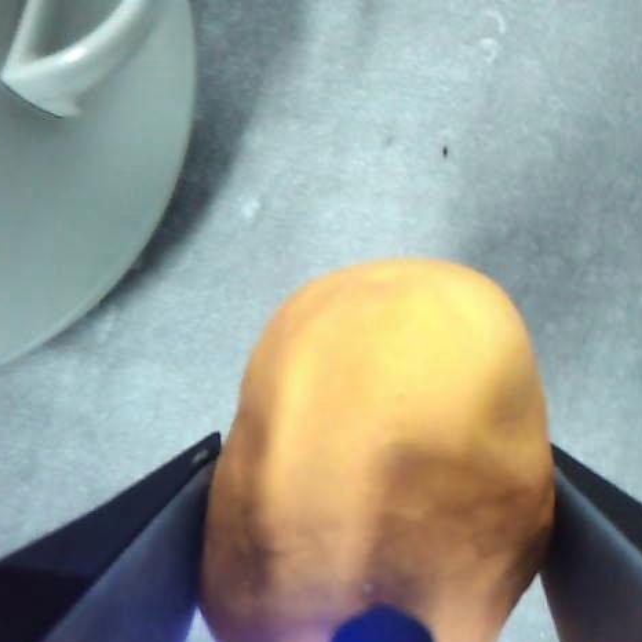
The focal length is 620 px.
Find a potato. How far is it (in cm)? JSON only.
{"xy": [383, 441], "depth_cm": 8.4}
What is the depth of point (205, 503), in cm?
11.2
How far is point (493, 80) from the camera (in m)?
0.261
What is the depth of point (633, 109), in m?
0.253
